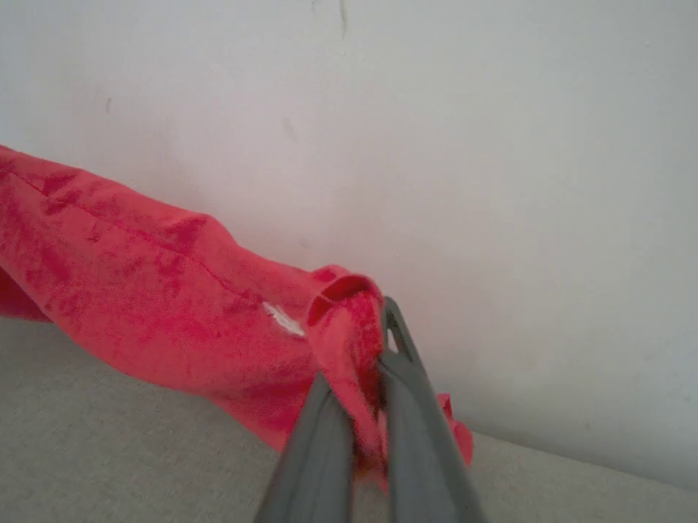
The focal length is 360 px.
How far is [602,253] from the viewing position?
18.6 centimetres

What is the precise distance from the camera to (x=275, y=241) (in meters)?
0.265

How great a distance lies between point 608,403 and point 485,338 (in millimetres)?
106

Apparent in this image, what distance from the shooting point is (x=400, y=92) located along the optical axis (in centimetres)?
17.5

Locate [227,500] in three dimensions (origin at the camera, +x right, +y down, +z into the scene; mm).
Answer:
(-62, 122, 182)

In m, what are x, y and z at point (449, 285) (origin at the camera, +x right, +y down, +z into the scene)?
(0.067, 0.017, 0.234)

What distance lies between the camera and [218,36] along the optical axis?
0.643 feet

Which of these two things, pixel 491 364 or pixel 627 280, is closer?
pixel 627 280

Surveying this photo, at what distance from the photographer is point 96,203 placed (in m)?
0.170

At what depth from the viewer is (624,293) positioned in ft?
0.641

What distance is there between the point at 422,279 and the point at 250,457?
5.82 inches

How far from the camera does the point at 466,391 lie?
0.292 metres

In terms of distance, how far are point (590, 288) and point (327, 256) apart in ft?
0.553

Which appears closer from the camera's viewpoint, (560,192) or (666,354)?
(560,192)

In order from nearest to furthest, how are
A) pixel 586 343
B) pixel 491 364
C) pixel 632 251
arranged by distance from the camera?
pixel 632 251, pixel 586 343, pixel 491 364

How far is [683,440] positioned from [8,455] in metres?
0.439

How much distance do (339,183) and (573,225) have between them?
133 mm

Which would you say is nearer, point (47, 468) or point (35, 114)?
point (47, 468)

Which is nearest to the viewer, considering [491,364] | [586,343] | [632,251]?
[632,251]

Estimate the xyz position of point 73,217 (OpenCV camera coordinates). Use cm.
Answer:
(-13.0, -2.1, 17.3)

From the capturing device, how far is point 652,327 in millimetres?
201

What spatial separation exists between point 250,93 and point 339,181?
2.73 inches

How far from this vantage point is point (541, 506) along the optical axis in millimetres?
192
